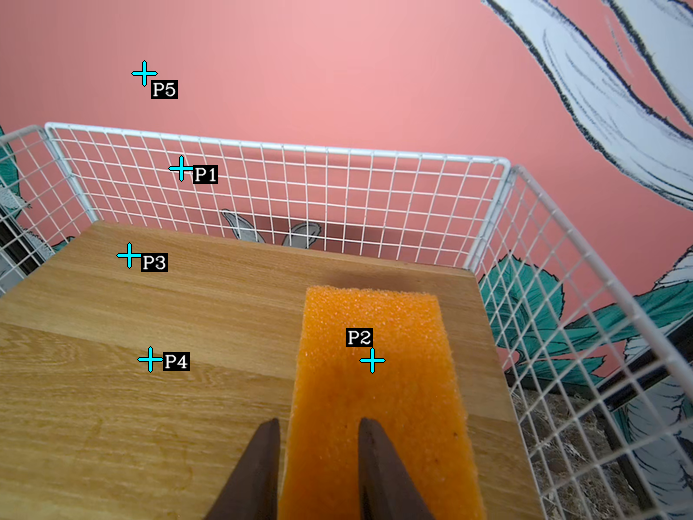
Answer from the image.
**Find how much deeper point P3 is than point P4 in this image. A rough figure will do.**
~5 cm

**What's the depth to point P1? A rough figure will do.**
~42 cm

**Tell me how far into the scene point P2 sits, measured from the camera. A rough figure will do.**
~12 cm

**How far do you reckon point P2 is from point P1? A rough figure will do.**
~43 cm

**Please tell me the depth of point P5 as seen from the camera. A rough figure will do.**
~35 cm

